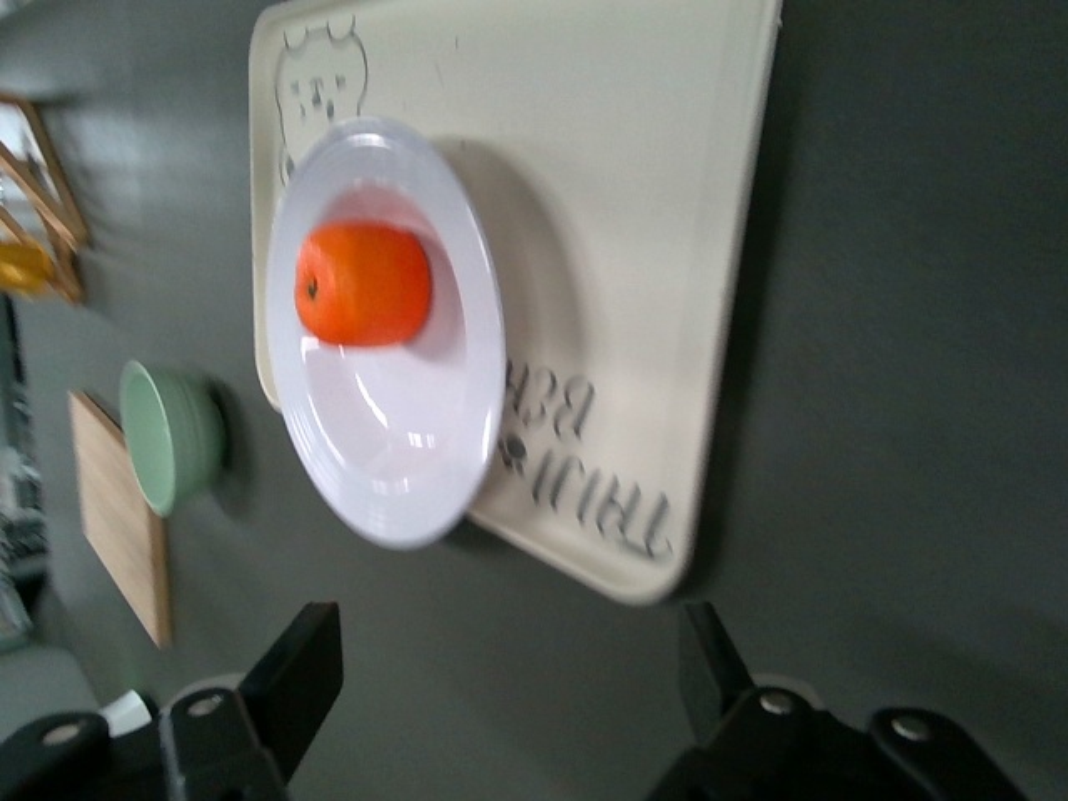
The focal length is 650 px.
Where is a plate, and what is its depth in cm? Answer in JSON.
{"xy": [391, 426], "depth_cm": 38.2}
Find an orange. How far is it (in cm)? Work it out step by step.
Pixel: (361, 292)
Edges: (296, 283), (429, 283)
Apparent size = 429 − 296 = 133 px
Physical size ≈ 6.6 cm
Distance from the camera = focal length × physical size / apparent size = 650 × 6.6 / 133 = 32.3 cm
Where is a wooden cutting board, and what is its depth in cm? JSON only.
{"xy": [124, 529], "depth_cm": 84.8}
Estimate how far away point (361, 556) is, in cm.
45.0
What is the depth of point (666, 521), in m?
0.266
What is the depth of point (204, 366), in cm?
60.1
